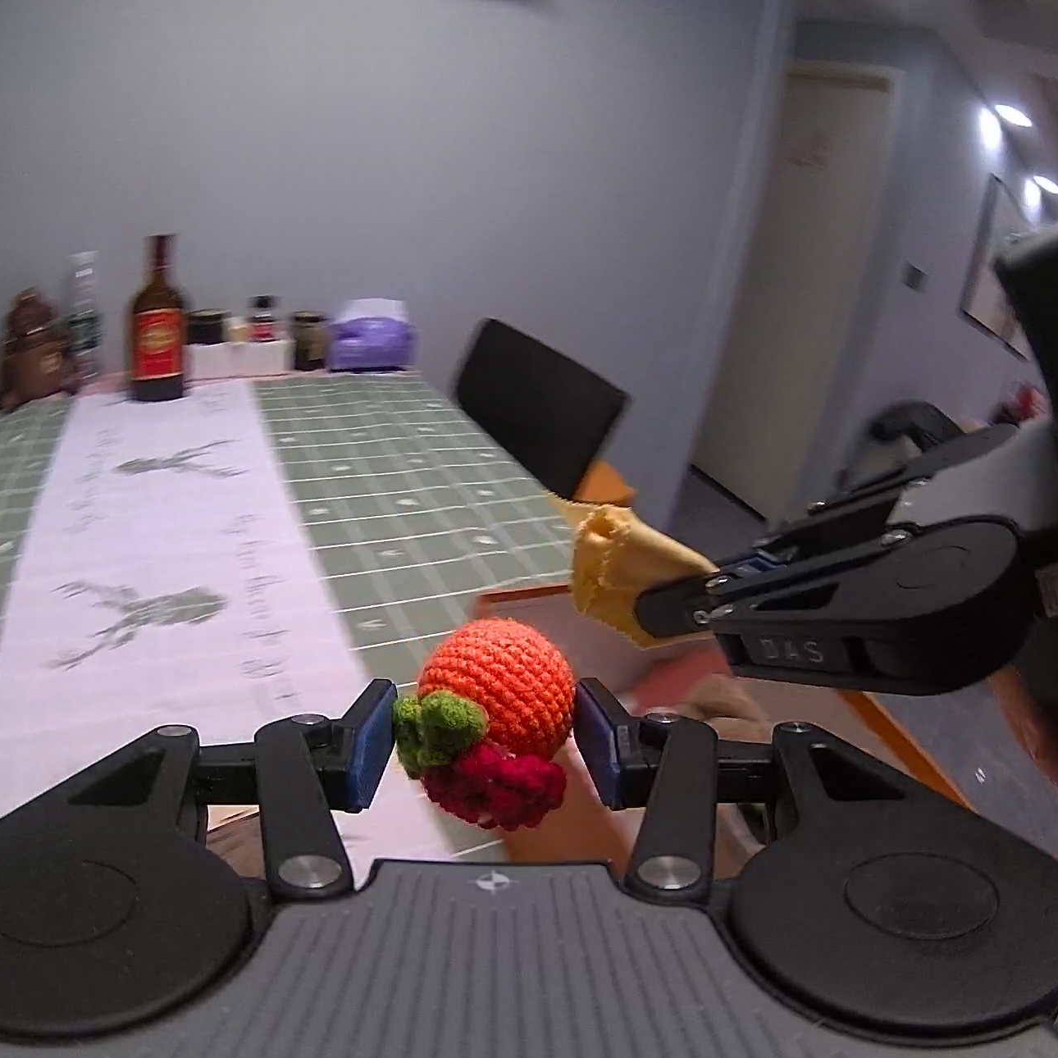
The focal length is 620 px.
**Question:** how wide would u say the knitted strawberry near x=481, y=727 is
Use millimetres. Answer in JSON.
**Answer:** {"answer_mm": 40}

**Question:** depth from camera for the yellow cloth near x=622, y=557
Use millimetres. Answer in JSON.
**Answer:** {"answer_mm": 212}

